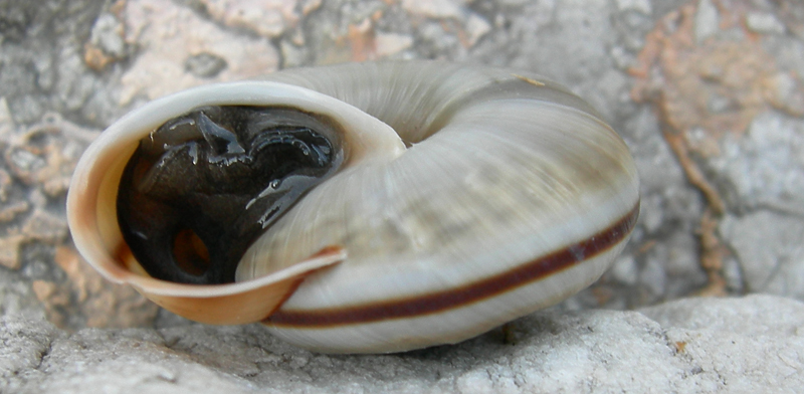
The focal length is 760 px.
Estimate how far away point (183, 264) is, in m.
0.042
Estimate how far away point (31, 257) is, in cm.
4.8
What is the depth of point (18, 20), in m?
0.052
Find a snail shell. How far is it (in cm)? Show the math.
Position in the image: (397, 206)
Opposite edges: (71, 230), (634, 186)
Size in pixels = sqrt((634 - 71)^2 + (230 - 186)^2) = 565 px
Real size: about 2.7 cm
Distance = focal length * real size / size in pixels = 760 * 2.7 / 565 = 3.6 cm
